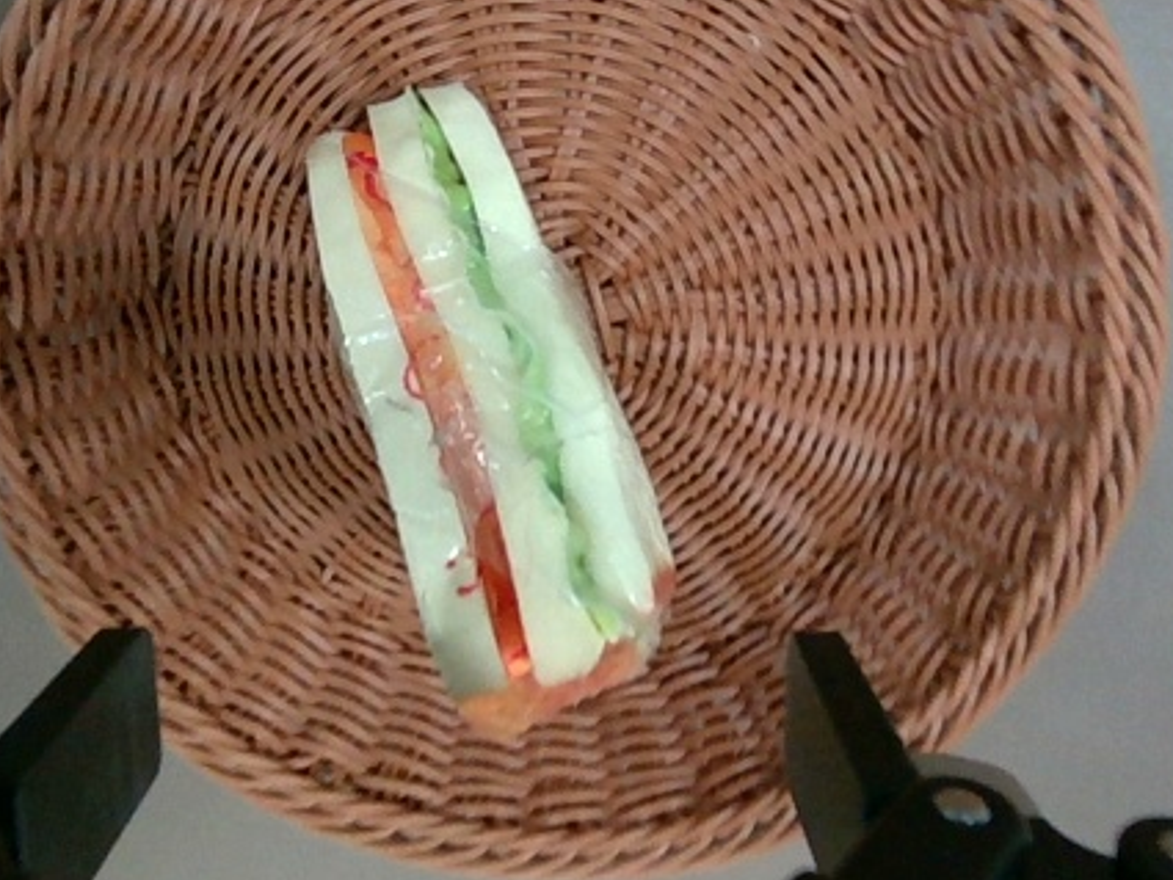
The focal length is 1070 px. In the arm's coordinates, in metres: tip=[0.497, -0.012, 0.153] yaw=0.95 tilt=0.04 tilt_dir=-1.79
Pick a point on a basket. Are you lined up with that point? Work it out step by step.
Basket: at (859, 180)
Where the gripper would land: (501, 543)
Gap right in the picture ~ 0.089 m
Gap up in the picture ~ 0.061 m
Picture right, in the arm's axes = (cos(yaw), sin(yaw)) = (cos(0.95), sin(0.95)) = (0.582, 0.813)
Picture up, in the arm's axes = (-sin(yaw), cos(yaw)) = (-0.813, 0.582)
Move = gap right * picture right + gap up * picture up = 0.089 * (0.582, 0.813) + 0.061 * (-0.813, 0.582) = (0.002, 0.108) m
New position = tip + move = (0.497, -0.012) + (0.002, 0.108) = (0.499, 0.096) m
Distance to move = sqrt(0.002**2 + 0.108**2) = 0.108 m
Lined up (within 0.02 m)? 0.108 >= 0.02, so no
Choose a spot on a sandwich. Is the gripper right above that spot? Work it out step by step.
Sandwich: at (481, 417)
Where the gripper would land: (501, 543)
Gap right in the picture ~ -0.005 m
Gap up in the picture ~ 0.020 m
Picture right, in the arm's axes = (cos(yaw), sin(yaw)) = (cos(0.95), sin(0.95)) = (0.582, 0.813)
Picture up, in the arm's axes = (-sin(yaw), cos(yaw)) = (-0.813, 0.582)
Move = gap right * picture right + gap up * picture up = -0.005 * (0.582, 0.813) + 0.020 * (-0.813, 0.582) = (-0.019, 0.008) m
New position = tip + move = (0.497, -0.012) + (-0.019, 0.008) = (0.478, -0.004) m
Distance to move = sqrt((-0.019)**2 + 0.008**2) = 0.021 m
Lined up (within 0.02 m)? 0.021 >= 0.02, so no
